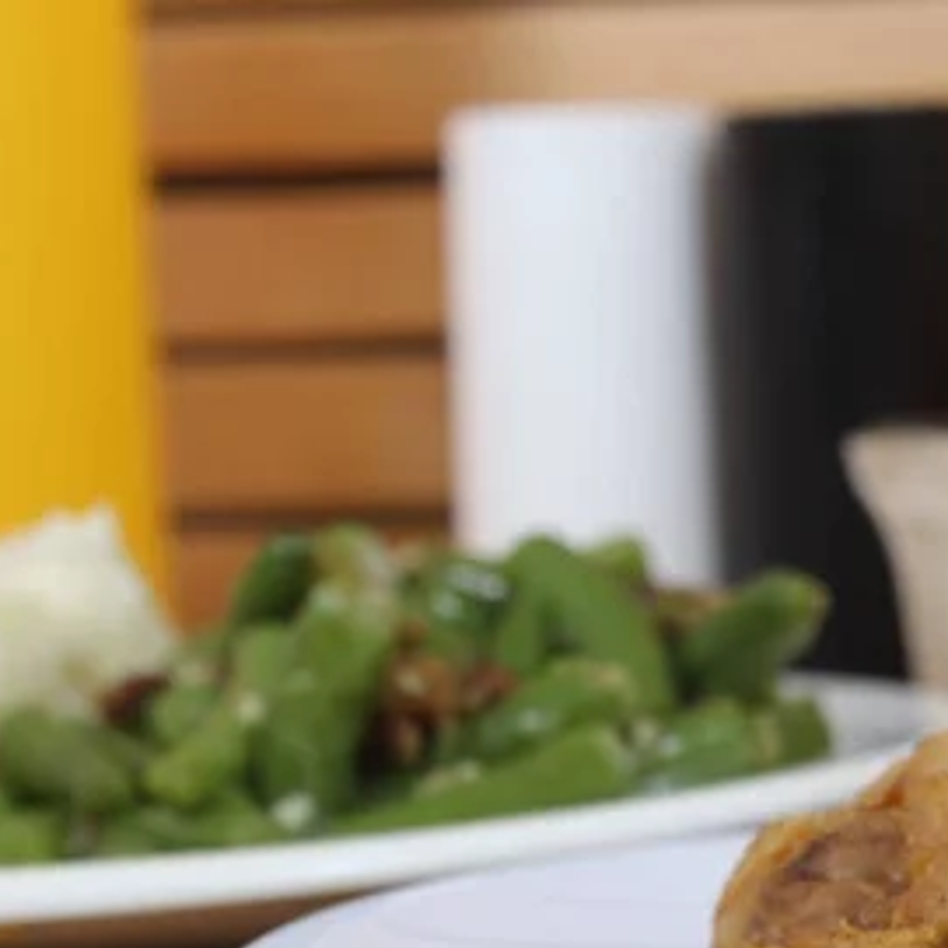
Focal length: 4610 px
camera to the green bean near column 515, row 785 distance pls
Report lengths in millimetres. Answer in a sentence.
Measured from the camera, the green bean near column 515, row 785 is 596 mm away.

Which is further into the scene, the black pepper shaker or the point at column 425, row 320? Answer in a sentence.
Depth comparison of the black pepper shaker and the point at column 425, row 320: the farther is the point at column 425, row 320.

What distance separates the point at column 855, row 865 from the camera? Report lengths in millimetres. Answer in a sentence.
The point at column 855, row 865 appears at a camera distance of 481 mm.

